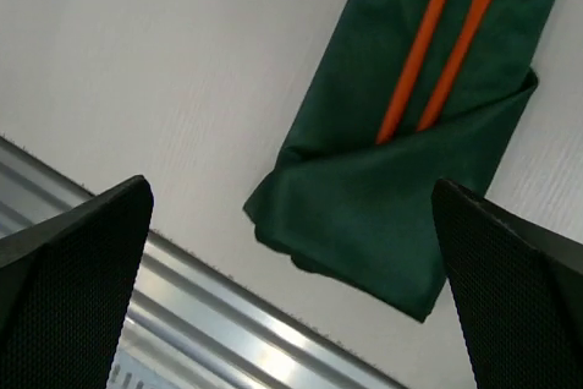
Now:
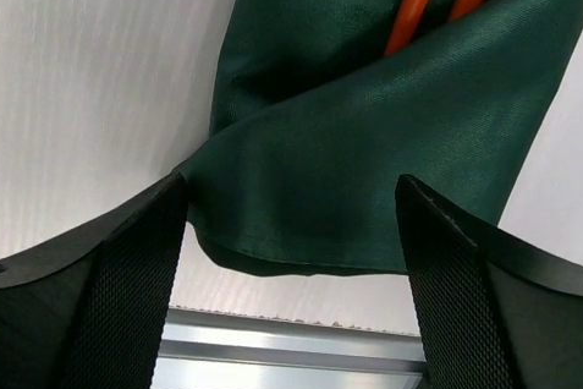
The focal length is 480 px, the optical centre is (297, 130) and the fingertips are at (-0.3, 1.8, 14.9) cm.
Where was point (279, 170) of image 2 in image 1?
[296, 194]
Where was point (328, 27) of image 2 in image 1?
[342, 129]
